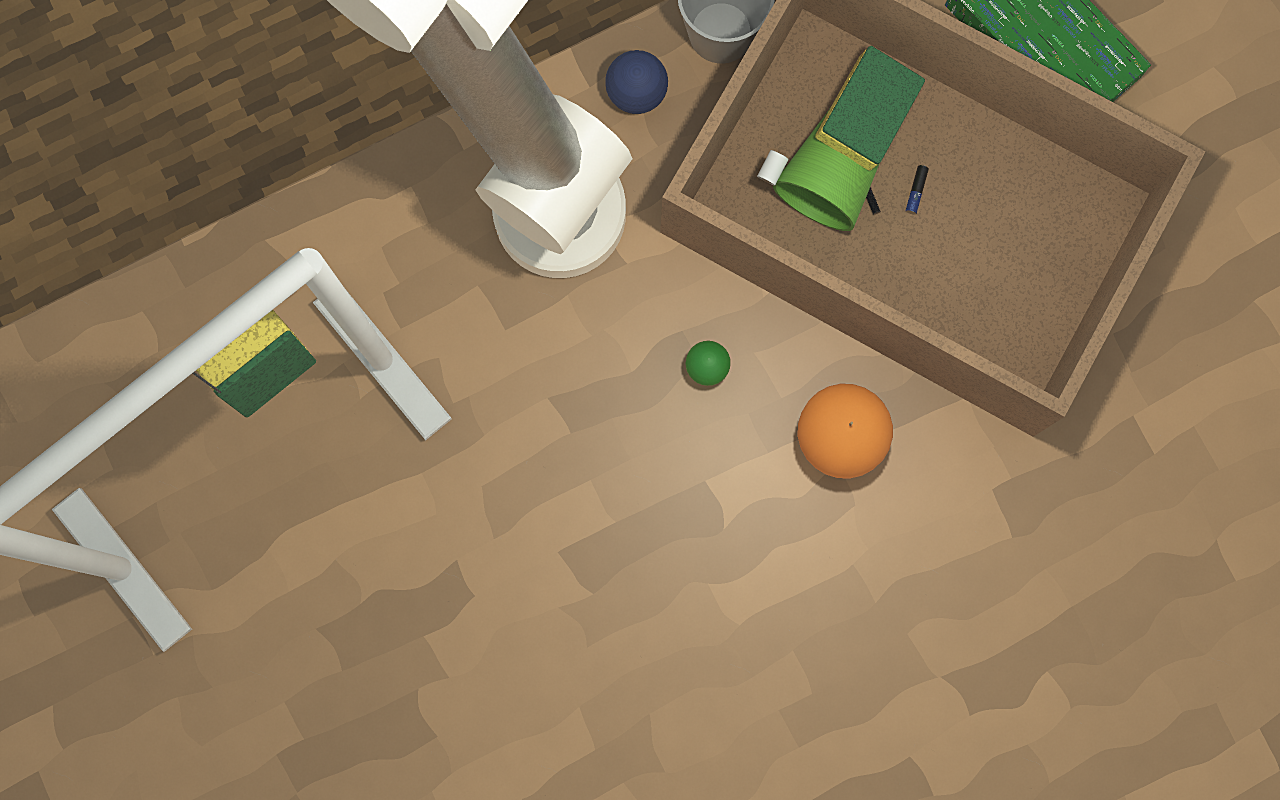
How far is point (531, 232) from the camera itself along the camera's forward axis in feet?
5.015

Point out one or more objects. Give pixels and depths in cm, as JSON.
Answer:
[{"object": "sponge", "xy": [870, 108], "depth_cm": 156.3}, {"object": "cup", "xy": [723, 25], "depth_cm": 167.8}]

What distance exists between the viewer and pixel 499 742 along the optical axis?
1579mm

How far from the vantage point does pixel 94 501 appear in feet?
5.284

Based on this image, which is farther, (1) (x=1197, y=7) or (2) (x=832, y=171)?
(1) (x=1197, y=7)

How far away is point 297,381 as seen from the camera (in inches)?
64.11

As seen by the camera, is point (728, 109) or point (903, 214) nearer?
point (728, 109)

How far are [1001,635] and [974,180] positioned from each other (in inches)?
16.14

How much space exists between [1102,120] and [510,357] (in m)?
0.555

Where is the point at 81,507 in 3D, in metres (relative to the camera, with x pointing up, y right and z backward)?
(-0.094, -0.489, -1.598)

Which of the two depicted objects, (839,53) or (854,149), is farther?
(839,53)

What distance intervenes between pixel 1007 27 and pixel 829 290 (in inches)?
12.65

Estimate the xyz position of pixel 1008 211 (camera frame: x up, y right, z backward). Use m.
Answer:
(0.171, 0.334, -1.652)

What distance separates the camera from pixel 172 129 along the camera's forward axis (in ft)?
8.654

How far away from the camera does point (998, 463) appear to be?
5.312 feet

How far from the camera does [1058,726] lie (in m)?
1.583

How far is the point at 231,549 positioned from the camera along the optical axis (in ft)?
5.264

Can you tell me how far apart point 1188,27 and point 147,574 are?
106.3cm
